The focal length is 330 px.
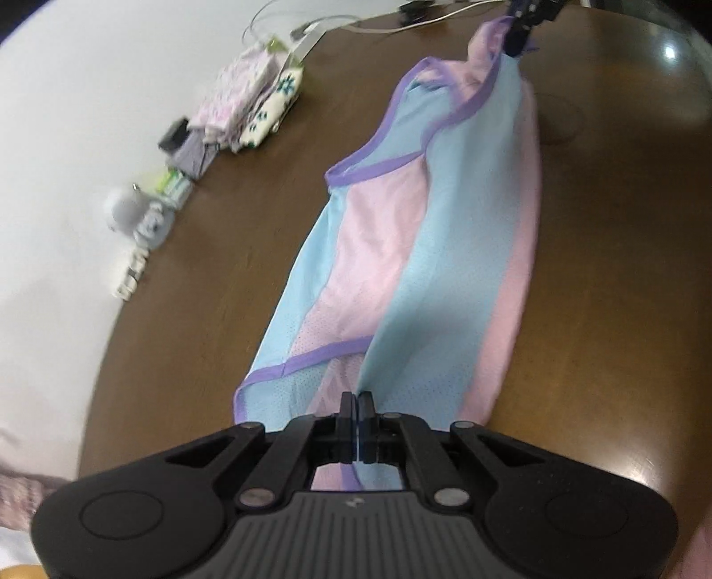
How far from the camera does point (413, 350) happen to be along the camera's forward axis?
8.11 inches

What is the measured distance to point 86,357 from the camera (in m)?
0.497

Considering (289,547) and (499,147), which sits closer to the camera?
(289,547)

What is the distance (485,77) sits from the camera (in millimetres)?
243

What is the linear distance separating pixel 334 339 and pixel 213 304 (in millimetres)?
179

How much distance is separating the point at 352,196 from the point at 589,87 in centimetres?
27.1

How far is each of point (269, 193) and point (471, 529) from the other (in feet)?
1.273

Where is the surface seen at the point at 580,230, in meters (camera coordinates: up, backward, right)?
(0.062, -0.181, 0.150)

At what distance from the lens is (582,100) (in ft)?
0.662

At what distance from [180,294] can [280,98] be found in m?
0.310

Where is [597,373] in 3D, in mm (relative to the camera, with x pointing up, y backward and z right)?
(-29, -155, 140)

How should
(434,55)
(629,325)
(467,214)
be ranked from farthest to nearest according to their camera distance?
(434,55) → (467,214) → (629,325)

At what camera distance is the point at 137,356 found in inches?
16.60

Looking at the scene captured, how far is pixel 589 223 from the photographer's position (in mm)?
179

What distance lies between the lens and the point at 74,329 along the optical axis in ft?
1.528

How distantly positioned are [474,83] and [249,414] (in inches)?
14.99

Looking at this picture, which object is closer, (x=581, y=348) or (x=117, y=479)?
(x=117, y=479)

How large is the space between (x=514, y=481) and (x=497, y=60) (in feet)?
1.200

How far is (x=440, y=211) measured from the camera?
221 millimetres

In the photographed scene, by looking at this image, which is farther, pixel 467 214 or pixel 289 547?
pixel 467 214

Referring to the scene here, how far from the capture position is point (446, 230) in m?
0.217

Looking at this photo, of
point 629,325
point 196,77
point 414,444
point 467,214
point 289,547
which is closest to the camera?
point 289,547

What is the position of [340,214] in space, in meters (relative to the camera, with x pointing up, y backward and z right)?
(0.095, -0.278, -0.014)
